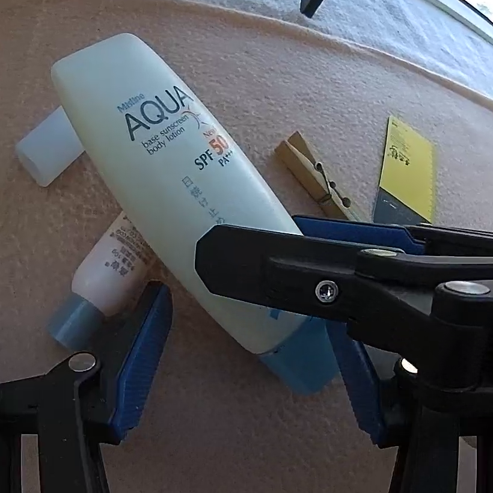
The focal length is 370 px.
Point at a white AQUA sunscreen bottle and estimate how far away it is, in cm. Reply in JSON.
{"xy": [168, 161], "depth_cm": 10.4}
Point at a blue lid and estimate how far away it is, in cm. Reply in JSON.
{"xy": [305, 362], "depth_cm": 12.0}
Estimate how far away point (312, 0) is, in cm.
25.6
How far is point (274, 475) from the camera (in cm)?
11.9
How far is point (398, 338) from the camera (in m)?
0.056
